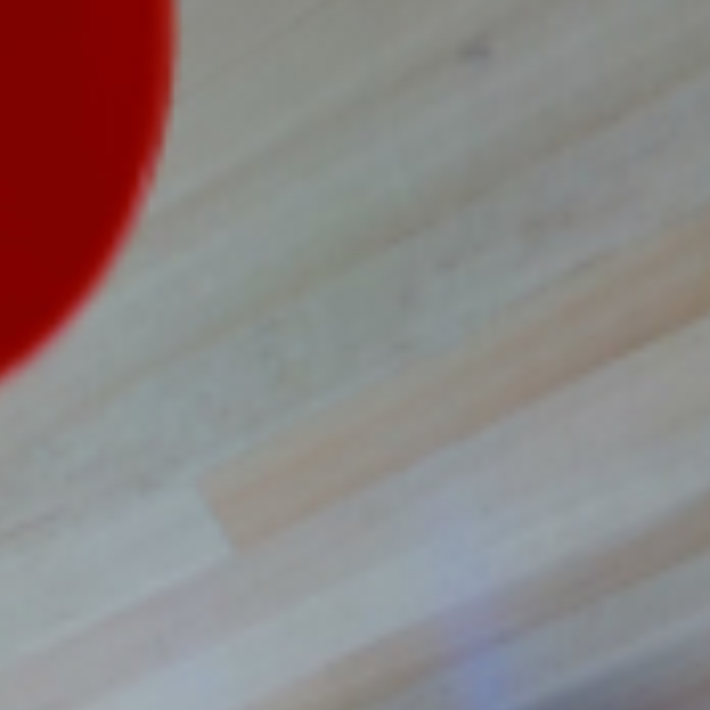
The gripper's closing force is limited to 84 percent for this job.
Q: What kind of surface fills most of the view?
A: A pale wooden surface with diagonal strips
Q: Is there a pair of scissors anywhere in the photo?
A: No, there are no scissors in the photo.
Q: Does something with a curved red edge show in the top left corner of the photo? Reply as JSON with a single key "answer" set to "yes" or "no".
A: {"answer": "yes"}
Q: Not the pixel distance, the real one: how far is point x=412, y=28 from the table at pixel x=469, y=387? Answer in millimeters. Just the number.
A: 97
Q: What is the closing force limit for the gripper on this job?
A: The closing force is limited to 84 percent.
